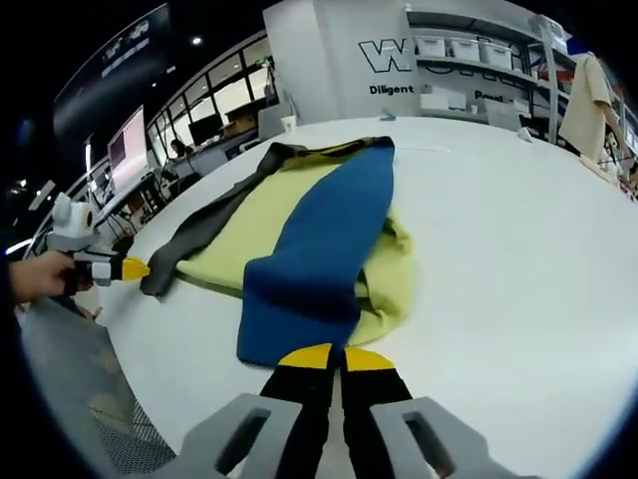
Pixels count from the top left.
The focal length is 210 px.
In this picture, how far from the camera is point (469, 395) in cm? -> 8.3
How far is point (163, 333) away from point (372, 170) in cm? -> 32.0
Verify: point (413, 221) has smaller depth from the camera than point (372, 170). True or false? -> True.
